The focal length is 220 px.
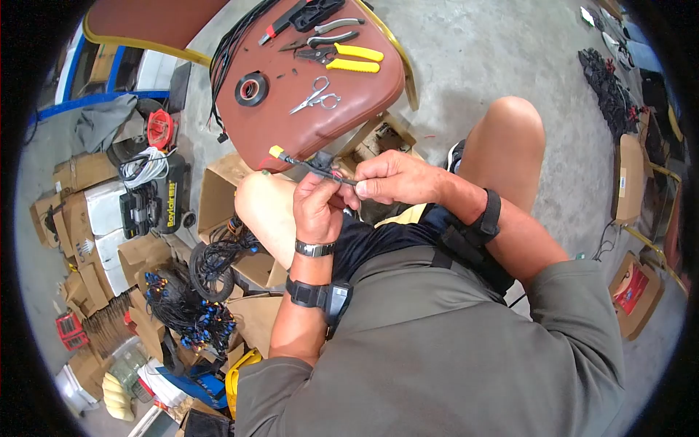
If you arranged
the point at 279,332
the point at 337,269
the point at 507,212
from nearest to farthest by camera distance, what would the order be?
the point at 507,212 → the point at 279,332 → the point at 337,269

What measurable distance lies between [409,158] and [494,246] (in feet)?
0.56

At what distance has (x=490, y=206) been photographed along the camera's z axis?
0.833ft

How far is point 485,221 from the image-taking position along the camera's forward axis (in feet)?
0.84

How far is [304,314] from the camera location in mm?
315

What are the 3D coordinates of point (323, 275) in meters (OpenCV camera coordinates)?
(-0.048, 0.082, 0.332)

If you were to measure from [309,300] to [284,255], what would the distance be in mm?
138

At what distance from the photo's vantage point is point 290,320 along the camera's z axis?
0.32 meters

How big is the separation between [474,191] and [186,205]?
1.55 m

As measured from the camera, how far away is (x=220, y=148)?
0.96 m

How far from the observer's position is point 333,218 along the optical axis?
1.094 ft

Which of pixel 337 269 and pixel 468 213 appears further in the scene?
pixel 337 269

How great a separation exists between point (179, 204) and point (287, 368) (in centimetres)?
127.5

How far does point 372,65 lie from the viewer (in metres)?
0.30

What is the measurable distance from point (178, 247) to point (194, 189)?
0.54 metres

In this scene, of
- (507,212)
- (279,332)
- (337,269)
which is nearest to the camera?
(507,212)

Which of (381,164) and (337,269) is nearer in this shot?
(381,164)

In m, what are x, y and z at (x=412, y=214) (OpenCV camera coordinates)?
(0.148, -0.021, 0.567)

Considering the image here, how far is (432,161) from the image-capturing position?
2.452 ft

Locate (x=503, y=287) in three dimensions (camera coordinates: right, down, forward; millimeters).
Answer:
(280, 122, 341)

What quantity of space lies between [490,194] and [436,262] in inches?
5.29

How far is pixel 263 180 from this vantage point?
382 mm
